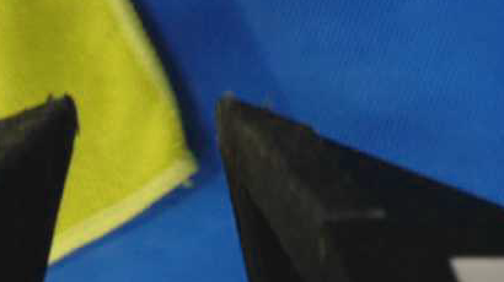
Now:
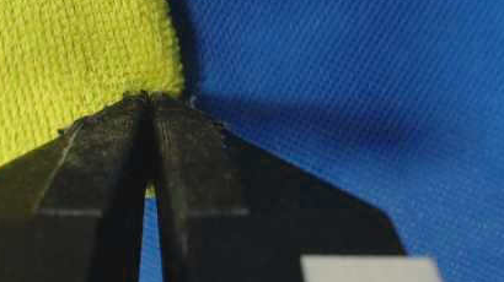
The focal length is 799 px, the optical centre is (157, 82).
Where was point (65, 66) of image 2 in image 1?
out of view
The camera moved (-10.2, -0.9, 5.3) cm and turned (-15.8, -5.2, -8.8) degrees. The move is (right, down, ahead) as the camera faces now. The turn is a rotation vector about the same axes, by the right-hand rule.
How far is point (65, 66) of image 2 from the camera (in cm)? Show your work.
In image 1: out of view, so can't triangulate
Estimated depth ≈ 16.3 cm
